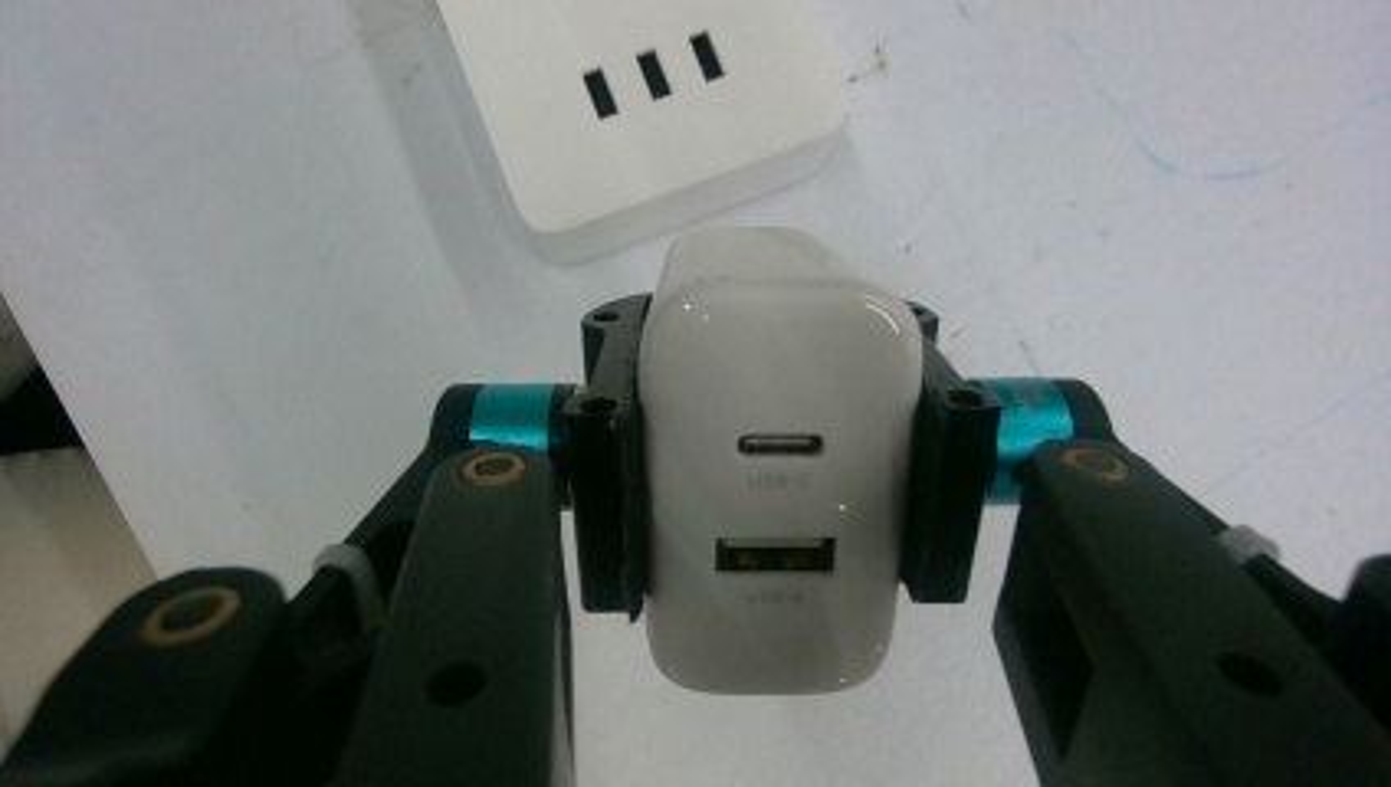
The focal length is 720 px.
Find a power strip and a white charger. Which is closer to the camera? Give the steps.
Power strip: at (657, 106), depth ~ 17.3 cm
White charger: at (779, 362), depth ~ 8.4 cm
Depths: 8.4 < 17.3
Answer: white charger
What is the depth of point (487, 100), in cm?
17.1
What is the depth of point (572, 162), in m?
0.171
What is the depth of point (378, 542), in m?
0.075
